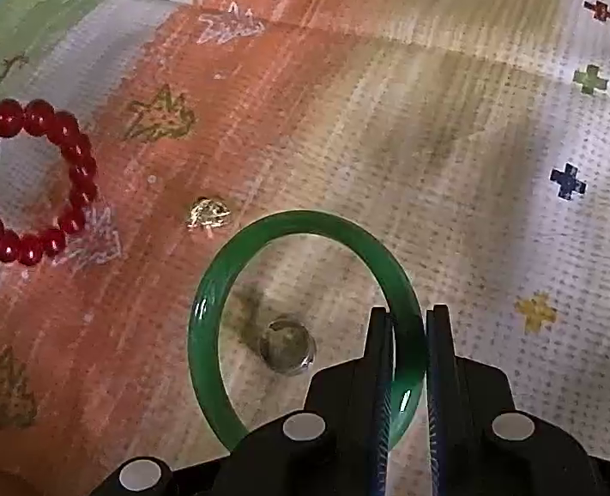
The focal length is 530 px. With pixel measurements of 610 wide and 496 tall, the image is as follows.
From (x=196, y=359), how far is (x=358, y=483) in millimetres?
67

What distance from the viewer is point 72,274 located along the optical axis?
0.222m

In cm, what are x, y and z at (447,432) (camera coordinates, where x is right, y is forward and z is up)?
(2.2, 7.9, -3.0)

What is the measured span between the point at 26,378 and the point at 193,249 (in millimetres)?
98

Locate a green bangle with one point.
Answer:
(302, 326)

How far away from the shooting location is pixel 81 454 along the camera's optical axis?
0.188 meters

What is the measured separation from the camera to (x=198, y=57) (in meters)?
0.265

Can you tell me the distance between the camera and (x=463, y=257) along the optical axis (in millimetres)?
193

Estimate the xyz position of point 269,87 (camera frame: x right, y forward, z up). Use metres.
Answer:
(-0.019, 0.246, 0.076)

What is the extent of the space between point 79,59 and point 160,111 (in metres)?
0.083

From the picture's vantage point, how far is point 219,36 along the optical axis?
10.63 inches

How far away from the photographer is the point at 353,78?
23.9cm

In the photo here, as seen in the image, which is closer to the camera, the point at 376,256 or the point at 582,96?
the point at 376,256

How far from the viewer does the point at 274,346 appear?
0.629 feet

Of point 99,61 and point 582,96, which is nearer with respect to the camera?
point 582,96

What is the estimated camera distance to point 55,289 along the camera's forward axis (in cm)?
21.9

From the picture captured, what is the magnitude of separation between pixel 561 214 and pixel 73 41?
0.292 metres

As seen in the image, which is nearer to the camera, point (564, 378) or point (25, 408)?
point (564, 378)

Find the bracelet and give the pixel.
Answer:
[33, 189]
